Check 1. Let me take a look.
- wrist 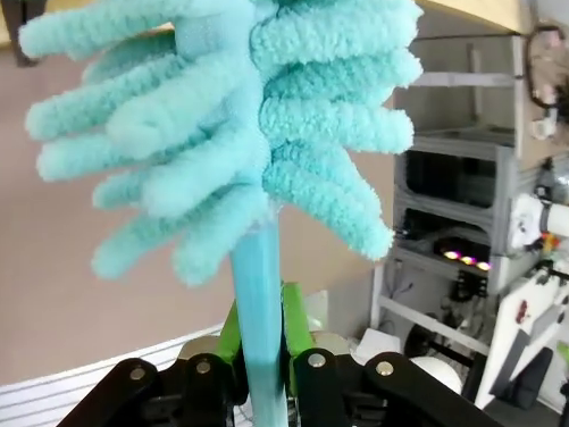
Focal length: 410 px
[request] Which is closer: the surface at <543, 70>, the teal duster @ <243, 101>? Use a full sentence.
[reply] Comparing how far the surface at <543, 70> and the teal duster @ <243, 101> are from the camera, the nearer is the teal duster @ <243, 101>.
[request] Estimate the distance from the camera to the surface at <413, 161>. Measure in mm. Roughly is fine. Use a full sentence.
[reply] Judging by eye, the surface at <413, 161> is 1992 mm from the camera.
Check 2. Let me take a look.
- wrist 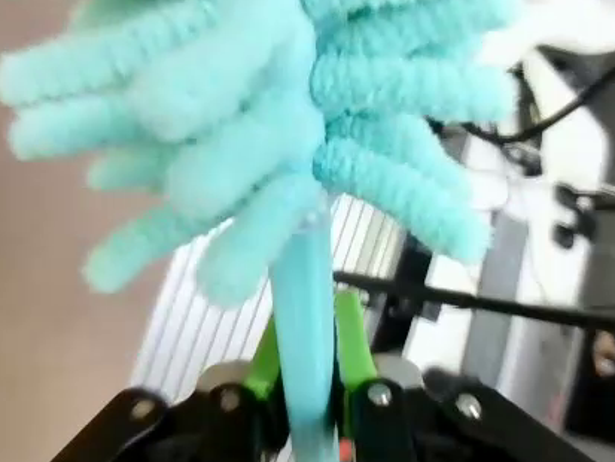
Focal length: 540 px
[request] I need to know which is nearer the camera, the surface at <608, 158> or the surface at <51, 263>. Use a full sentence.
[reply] Comparing how far the surface at <608, 158> and the surface at <51, 263> are from the camera, the nearer is the surface at <51, 263>.
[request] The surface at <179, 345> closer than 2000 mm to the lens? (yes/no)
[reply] Yes.
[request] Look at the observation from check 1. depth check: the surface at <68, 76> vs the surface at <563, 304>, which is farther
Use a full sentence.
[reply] Of the surface at <68, 76> and the surface at <563, 304>, the one sitting further away is the surface at <563, 304>.
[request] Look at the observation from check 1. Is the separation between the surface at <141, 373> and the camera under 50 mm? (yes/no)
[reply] No.
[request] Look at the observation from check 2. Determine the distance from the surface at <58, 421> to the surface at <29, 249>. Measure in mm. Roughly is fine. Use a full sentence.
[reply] The distance separating the surface at <58, 421> and the surface at <29, 249> is roughly 218 mm.
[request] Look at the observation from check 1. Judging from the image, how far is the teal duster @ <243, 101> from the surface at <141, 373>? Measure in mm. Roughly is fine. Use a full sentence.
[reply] The estimated distance from the surface at <141, 373> to the teal duster @ <243, 101> is 76 mm.
